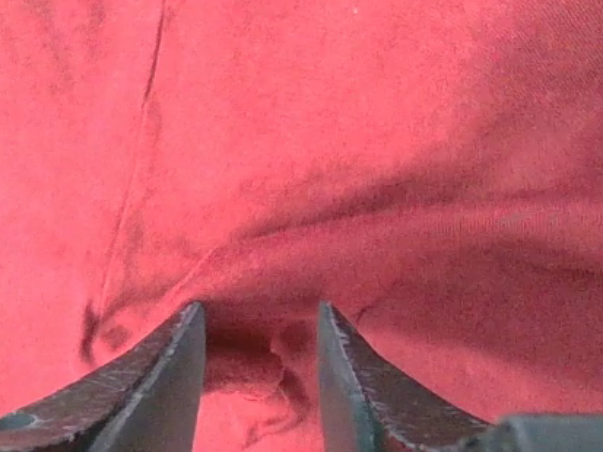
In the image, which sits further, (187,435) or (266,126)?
(266,126)

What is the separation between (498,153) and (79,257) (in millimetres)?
134

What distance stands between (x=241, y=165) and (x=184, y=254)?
0.034 m

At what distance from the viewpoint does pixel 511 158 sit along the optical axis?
0.529 feet

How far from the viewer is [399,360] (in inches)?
7.16

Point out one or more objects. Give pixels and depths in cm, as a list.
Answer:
- shirt [384,89]: 16.2 cm

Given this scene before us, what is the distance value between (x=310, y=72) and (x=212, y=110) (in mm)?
31

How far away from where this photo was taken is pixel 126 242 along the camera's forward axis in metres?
0.183

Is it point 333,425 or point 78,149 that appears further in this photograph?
point 78,149

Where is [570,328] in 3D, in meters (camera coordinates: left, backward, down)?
(-0.079, -0.171, 0.031)

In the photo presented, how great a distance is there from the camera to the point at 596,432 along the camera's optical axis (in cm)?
3.3

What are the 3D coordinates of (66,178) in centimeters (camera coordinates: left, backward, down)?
(7.6, -18.4, -1.5)

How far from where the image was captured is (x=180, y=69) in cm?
17.0

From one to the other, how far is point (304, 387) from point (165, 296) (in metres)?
0.055

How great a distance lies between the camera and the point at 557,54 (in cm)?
15.3

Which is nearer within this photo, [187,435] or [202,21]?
[187,435]

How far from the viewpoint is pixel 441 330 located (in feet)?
0.582

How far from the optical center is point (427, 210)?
16.9cm
